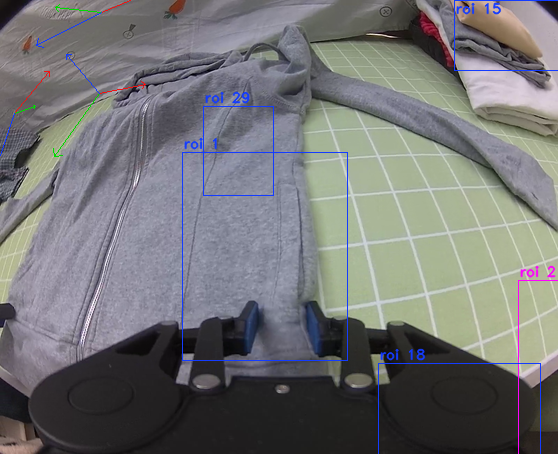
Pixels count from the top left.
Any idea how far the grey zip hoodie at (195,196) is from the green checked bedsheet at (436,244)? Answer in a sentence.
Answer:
The direct distance between the grey zip hoodie at (195,196) and the green checked bedsheet at (436,244) works out to 8.4in.
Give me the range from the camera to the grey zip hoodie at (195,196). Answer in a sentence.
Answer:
From the lens, the grey zip hoodie at (195,196) is about 8.8in away.
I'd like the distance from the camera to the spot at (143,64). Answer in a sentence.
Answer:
The spot at (143,64) is at a depth of 18.1in.
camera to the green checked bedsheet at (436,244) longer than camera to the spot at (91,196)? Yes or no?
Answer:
No.
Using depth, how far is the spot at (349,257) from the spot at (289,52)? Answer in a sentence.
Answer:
The spot at (289,52) lies at a distance from the spot at (349,257) of about 10.3in.
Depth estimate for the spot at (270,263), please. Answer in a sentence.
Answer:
Looking through the camera, the spot at (270,263) is about 6.6in away.
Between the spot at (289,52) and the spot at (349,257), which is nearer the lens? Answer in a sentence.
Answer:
From the camera's viewpoint, the closer of the spot at (349,257) and the spot at (289,52) is the spot at (349,257).
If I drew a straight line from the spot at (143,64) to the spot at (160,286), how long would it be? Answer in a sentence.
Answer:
The spot at (143,64) and the spot at (160,286) sit about 24.2in from each other.
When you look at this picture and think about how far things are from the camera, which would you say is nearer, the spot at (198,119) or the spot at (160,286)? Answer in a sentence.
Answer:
When the spot at (198,119) and the spot at (160,286) are compared by distance to the camera, the closer is the spot at (160,286).
